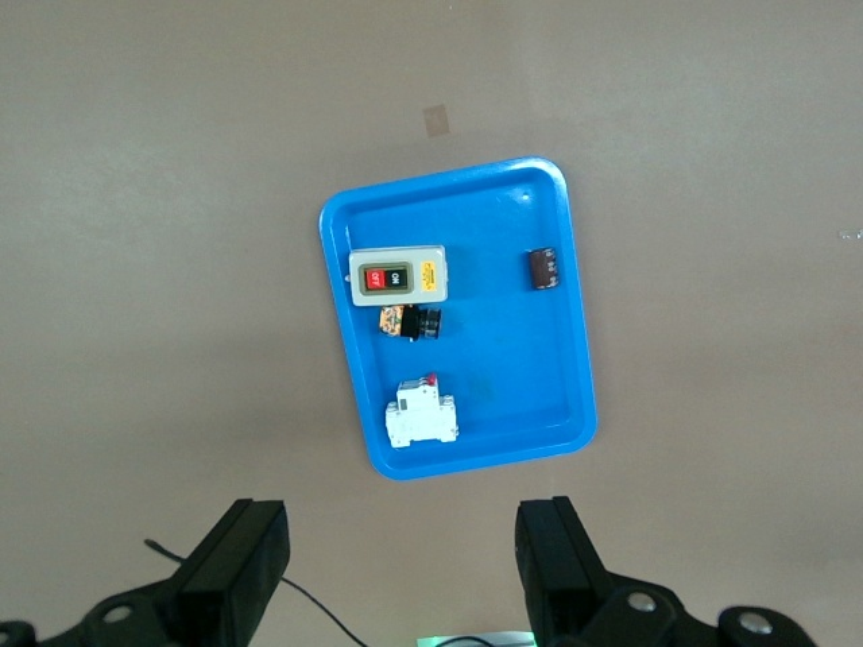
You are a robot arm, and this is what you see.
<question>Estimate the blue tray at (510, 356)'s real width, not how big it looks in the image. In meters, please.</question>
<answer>0.261 m</answer>
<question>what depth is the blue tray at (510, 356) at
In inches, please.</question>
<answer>23.9 in</answer>
